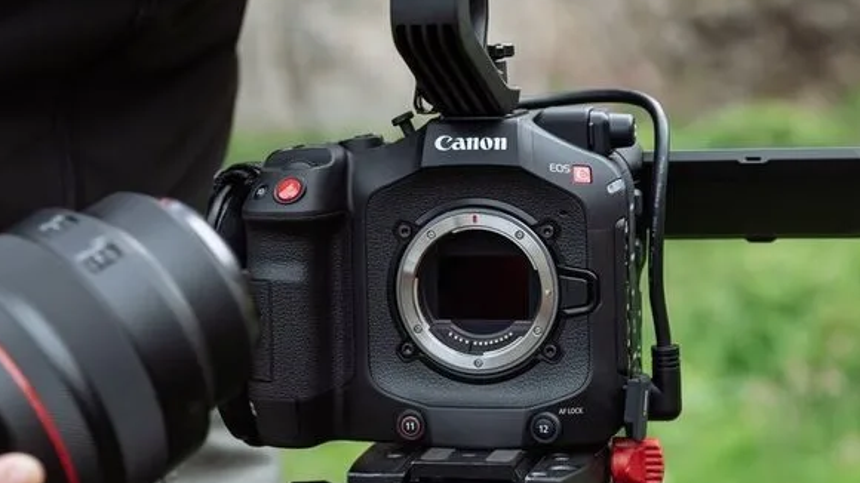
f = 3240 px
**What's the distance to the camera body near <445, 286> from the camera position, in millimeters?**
1311 mm

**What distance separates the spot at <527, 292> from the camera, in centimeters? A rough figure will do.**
130 cm

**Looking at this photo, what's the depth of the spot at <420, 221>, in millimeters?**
1295 mm

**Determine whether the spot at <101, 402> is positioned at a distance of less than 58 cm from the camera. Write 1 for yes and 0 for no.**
0

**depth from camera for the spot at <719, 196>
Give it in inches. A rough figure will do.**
54 in

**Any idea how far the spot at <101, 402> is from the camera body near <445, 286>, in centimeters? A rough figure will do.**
23 cm

